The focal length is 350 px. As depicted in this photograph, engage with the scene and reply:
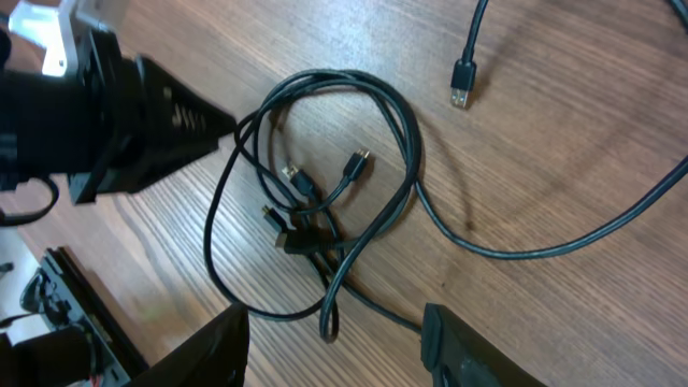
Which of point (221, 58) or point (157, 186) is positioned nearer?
point (221, 58)

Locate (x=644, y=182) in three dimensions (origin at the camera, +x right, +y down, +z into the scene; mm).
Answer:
(190, -6, 216)

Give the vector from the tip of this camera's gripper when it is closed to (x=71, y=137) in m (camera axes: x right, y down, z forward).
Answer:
(-0.142, -0.064, 0.087)

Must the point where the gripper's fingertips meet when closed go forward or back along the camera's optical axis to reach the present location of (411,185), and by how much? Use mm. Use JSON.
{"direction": "forward", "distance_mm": 171}

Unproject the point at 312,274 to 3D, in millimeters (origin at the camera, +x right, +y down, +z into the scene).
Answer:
(-25, 73, 312)

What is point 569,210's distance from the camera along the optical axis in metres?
0.233

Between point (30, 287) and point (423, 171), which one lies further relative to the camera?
point (30, 287)

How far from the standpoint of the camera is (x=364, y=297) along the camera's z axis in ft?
0.949

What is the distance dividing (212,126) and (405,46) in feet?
0.534

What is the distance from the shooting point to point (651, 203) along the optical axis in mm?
211

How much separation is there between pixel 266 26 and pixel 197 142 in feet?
0.544

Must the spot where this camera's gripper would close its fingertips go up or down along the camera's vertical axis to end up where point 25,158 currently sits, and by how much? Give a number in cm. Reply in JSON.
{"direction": "up", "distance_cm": 5.2}

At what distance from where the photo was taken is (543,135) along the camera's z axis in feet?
0.785

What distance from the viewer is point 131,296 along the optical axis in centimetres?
41.2

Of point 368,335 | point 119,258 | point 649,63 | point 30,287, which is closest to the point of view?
point 649,63

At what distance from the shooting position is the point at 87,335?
39.6cm

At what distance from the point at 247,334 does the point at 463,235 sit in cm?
20.2

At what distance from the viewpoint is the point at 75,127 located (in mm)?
183

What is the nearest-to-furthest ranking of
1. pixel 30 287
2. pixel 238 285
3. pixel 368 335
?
pixel 368 335 → pixel 238 285 → pixel 30 287

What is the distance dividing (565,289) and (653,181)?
86mm

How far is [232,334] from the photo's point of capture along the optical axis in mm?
80

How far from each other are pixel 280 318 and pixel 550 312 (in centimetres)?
21.7

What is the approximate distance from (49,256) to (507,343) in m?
0.539

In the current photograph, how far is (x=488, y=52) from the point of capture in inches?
9.99

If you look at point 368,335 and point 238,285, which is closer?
point 368,335

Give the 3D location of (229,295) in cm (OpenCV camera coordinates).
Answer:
(-10.9, 10.1, 34.3)

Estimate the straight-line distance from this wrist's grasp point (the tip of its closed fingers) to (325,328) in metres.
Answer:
0.212
